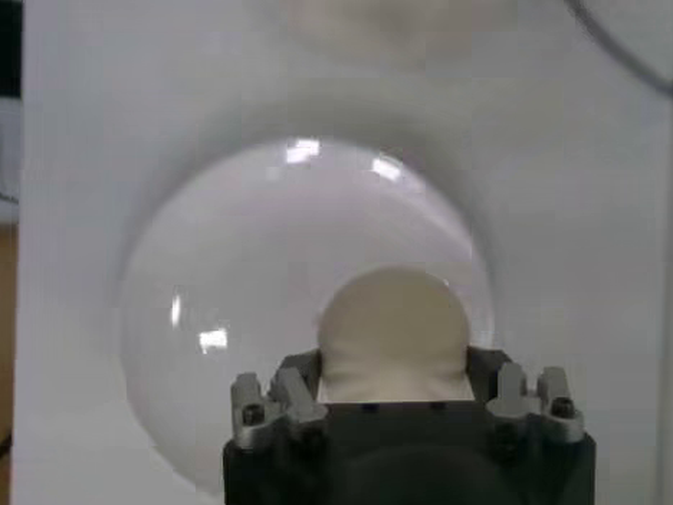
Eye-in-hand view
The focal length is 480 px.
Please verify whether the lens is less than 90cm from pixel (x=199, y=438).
Yes.
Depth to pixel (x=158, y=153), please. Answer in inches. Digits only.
16.5
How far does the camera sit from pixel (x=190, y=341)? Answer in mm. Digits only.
413
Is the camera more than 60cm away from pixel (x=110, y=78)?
No.
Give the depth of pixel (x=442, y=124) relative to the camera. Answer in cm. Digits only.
43.3
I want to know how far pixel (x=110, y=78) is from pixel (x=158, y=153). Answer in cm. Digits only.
7.3
